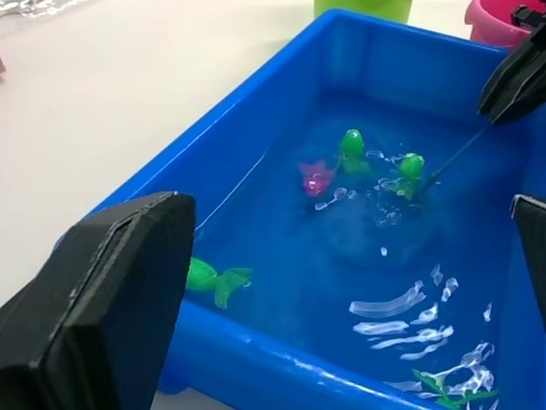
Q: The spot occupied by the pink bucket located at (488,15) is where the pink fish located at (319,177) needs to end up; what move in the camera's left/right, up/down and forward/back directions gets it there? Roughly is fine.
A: Right: 12 centimeters; up: 12 centimeters; forward: 4 centimeters
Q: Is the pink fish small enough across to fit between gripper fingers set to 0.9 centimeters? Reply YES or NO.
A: NO
